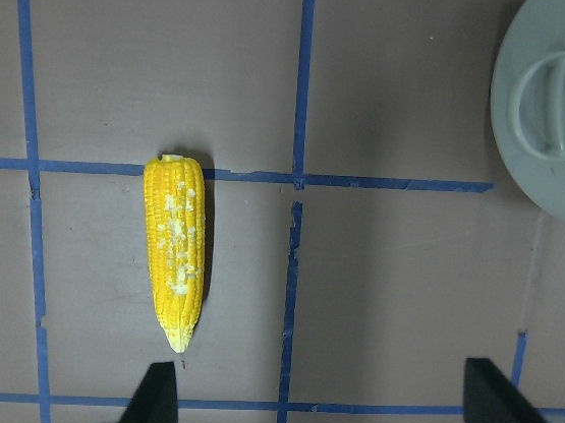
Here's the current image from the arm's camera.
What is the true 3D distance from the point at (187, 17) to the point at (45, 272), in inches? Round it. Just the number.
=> 11
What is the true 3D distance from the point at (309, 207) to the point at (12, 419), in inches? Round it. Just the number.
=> 15
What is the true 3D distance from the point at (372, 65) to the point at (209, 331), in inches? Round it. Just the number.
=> 12
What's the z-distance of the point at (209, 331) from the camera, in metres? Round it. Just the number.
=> 0.47
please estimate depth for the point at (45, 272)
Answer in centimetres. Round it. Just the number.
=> 44
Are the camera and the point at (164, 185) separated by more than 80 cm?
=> no
